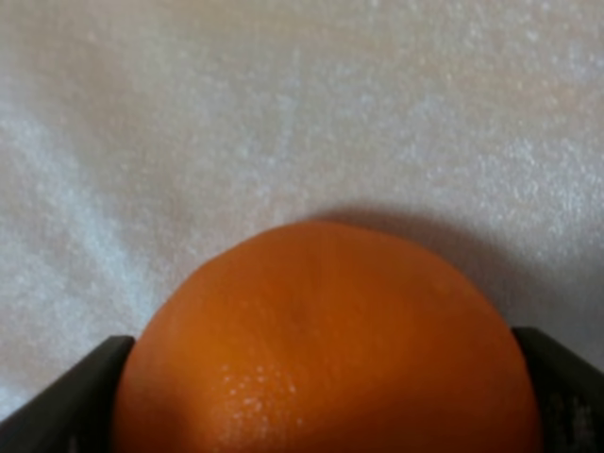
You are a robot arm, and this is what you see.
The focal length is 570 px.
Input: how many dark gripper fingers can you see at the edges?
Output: two
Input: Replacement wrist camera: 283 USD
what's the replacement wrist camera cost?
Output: 283 USD
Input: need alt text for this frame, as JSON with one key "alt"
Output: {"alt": "Close-up of a round orange object between dark gripper fingers, over a shiny pale cloth"}
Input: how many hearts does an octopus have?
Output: An octopus has three hearts.
Input: How far back from the lens is the fruit located at (321, 330) (centimeters)? Digits only.
Output: 7.9
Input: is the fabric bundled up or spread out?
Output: spread out
